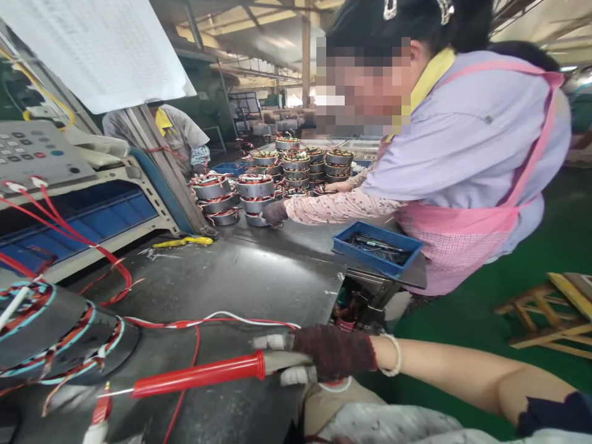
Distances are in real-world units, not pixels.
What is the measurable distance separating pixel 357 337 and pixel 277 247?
359mm

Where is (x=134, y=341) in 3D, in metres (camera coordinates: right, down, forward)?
(-0.314, 0.308, 0.364)

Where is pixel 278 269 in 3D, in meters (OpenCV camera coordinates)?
(-0.048, 0.171, 0.518)

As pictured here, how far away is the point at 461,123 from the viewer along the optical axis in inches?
11.77

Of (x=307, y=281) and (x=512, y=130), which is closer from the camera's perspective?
(x=512, y=130)

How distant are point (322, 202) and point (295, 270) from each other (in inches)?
9.78

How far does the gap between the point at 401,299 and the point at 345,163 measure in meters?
0.707

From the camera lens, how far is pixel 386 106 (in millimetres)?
428

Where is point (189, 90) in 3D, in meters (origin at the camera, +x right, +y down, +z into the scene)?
(-0.217, -0.353, 0.379)

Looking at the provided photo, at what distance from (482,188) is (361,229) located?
300 millimetres

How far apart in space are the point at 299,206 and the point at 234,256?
0.279 meters

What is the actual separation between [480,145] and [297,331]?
1.619 feet

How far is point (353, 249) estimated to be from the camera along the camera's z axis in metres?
0.524

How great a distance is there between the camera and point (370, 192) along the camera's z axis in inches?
15.42

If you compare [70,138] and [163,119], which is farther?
[163,119]

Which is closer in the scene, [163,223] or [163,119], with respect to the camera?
[163,223]

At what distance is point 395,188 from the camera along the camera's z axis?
14.56 inches

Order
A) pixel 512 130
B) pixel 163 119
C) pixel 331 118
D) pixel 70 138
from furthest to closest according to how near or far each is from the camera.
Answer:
pixel 163 119
pixel 331 118
pixel 70 138
pixel 512 130

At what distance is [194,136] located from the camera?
104.6 cm

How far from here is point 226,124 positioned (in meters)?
3.955

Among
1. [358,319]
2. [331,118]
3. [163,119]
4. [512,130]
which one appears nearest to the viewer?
[512,130]

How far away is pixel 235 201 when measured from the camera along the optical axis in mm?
703

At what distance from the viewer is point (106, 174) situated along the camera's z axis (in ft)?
1.415
